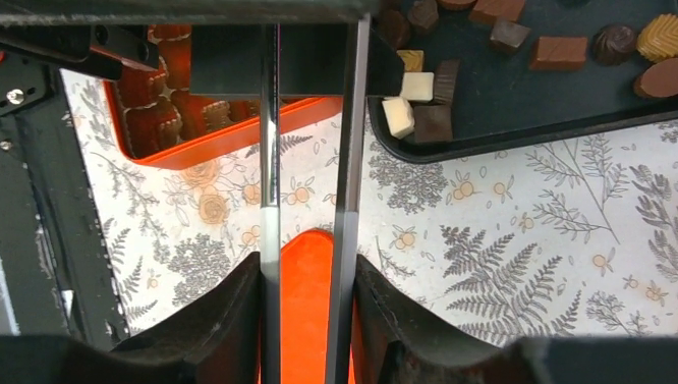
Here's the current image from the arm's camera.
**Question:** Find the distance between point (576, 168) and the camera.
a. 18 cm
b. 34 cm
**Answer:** b.

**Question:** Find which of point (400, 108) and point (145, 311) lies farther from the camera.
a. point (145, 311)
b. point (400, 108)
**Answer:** a.

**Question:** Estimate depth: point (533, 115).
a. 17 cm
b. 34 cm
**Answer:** b.

